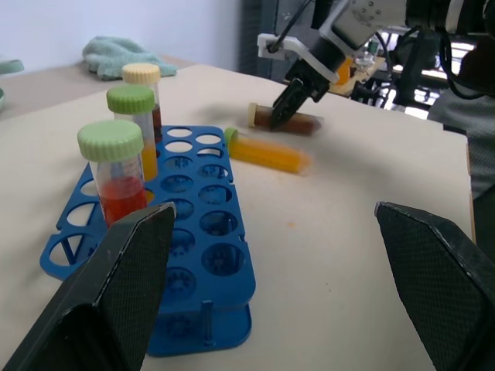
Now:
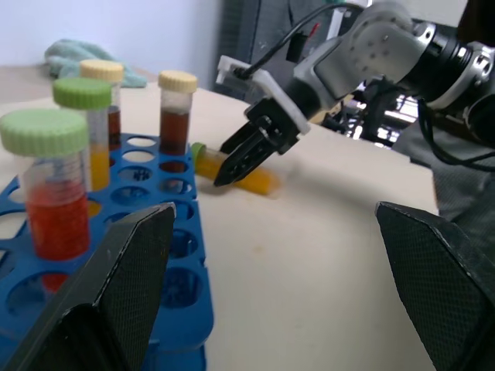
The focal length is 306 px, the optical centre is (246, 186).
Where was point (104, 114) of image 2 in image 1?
[149, 113]
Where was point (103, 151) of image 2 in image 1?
[150, 145]
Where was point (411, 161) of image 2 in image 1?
[445, 128]
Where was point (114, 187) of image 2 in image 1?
[162, 176]
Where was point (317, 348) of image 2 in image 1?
[345, 307]
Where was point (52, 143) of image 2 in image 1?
[118, 150]
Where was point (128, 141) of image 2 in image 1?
[169, 133]
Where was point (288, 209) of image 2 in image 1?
[318, 185]
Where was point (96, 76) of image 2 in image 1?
[137, 80]
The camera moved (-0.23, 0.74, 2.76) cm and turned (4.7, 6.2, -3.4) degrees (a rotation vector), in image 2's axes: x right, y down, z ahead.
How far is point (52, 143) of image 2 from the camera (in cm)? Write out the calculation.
Match in image 1: (118, 150)
Lens distortion: small
Corrected for the turn = (118, 150) rotated by (-4.7, -6.2, 3.4) degrees = (80, 165)
Shift in x = 80 - 52 = 28 px
Pixels from centre = 80 - 246 = -166 px
Depth = (focal length · move right - pixels from centre · move ahead) / shift = (306 · (-0.23) - (-166) · 2.76) / 28 = (-70.38 - (-458.16)) / 28 = 387.78 / 28 = 13.8 cm
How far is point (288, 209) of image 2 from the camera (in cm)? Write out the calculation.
Match in image 1: (318, 185)
Lens distortion: small
Corrected for the turn = (318, 185) rotated by (-4.7, -6.2, 3.4) degrees = (283, 213)
Shift in x = 283 - 288 = -5 px, too small to triangulate
Depth by eye ≈ 32.7 cm
